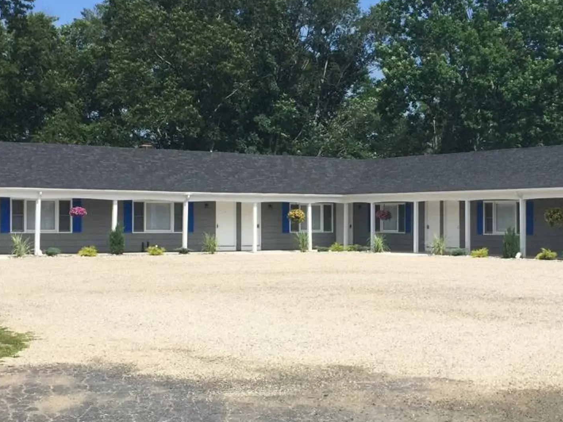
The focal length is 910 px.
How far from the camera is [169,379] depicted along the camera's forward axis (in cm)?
839

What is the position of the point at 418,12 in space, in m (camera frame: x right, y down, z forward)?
(7.46, -10.79, 49.28)

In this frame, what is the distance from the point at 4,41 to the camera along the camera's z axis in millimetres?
45284

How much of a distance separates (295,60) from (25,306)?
42127 millimetres

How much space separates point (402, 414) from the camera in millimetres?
6873

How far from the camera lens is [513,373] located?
27.5 feet

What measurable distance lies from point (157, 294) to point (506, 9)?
36.2m

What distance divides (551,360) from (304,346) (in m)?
2.74

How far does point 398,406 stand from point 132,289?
37.3 ft

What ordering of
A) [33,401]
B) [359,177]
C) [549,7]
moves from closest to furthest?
1. [33,401]
2. [359,177]
3. [549,7]

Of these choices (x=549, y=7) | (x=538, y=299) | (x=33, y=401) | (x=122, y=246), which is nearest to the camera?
(x=33, y=401)

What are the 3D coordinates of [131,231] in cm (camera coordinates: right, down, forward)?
(-533, 75, 3306)

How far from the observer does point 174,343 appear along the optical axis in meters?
10.6

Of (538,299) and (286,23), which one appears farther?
(286,23)

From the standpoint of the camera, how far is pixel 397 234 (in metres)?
35.5

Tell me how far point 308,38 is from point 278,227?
23385 mm

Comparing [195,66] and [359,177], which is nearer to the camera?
[359,177]

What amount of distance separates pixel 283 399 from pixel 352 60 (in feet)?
168

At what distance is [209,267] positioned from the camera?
24918 millimetres

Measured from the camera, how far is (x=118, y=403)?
293 inches

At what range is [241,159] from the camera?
37.6 m

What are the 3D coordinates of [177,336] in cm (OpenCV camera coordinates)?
(-124, 152, 1111)
